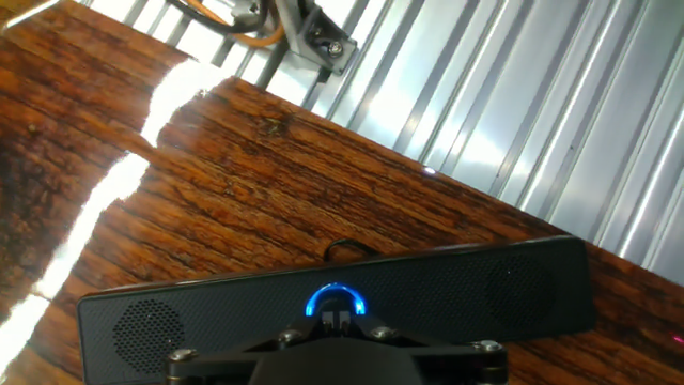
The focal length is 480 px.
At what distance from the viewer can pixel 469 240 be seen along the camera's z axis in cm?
36.0

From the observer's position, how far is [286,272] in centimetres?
29.7

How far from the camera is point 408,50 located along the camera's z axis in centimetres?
38.4

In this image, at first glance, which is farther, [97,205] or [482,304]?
[97,205]

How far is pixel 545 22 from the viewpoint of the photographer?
38.6 centimetres

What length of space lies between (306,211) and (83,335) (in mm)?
164

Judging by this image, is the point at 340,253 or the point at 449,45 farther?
the point at 449,45

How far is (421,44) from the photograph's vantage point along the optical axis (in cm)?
38.5

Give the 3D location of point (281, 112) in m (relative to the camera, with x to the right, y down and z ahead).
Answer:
(-0.050, -0.059, 0.376)

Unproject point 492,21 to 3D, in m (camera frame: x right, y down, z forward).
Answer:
(0.117, -0.133, 0.387)

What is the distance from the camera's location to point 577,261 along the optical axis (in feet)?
0.977

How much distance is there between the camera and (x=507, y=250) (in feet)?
0.981

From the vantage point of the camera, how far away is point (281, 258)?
1.182 ft

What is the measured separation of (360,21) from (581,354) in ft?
0.984

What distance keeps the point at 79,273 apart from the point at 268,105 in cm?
18.8

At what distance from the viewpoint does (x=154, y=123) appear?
0.376 m

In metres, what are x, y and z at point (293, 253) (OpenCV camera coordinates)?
(-0.039, 0.049, 0.361)

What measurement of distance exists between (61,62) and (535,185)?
0.382 m

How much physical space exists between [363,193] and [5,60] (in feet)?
0.998

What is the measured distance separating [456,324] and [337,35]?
22.7 cm
